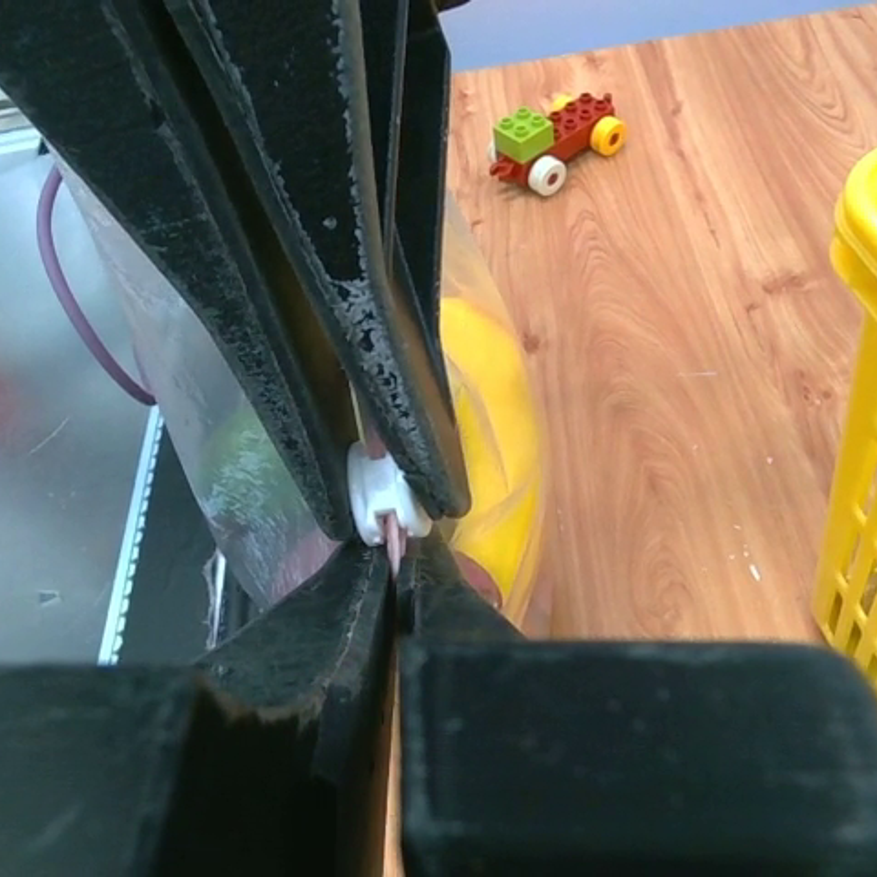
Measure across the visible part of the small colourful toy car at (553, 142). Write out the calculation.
Physical span ≈ 10.5 cm
Edge pixels: (490, 174), (613, 113)
Span in the image = √((613 − 490)² + (174 − 113)²) = 137 px
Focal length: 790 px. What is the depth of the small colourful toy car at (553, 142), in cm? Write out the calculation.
Distance = focal length × physical span ÷ span in the image = 790 × 10.5 ÷ 137 = 60.5 cm
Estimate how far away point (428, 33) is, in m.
0.123
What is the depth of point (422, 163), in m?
0.124
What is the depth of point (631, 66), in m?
0.675
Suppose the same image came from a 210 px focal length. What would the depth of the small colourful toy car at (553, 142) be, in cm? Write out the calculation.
Distance = focal length × physical span ÷ span in the image = 210 × 10.5 ÷ 137 = 16.1 cm
